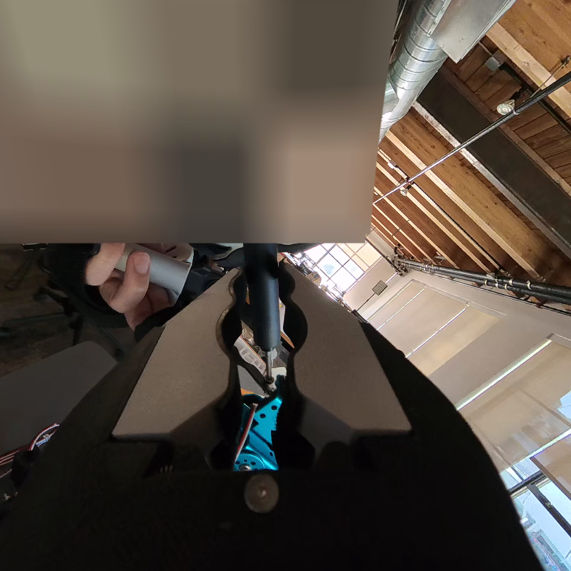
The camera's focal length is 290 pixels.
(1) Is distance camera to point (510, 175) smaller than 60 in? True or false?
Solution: False
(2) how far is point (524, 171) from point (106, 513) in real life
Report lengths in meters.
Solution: 3.874 m
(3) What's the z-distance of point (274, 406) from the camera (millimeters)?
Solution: 183 mm
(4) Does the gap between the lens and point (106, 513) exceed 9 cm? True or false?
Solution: False
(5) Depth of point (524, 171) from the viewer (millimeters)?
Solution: 2965 mm
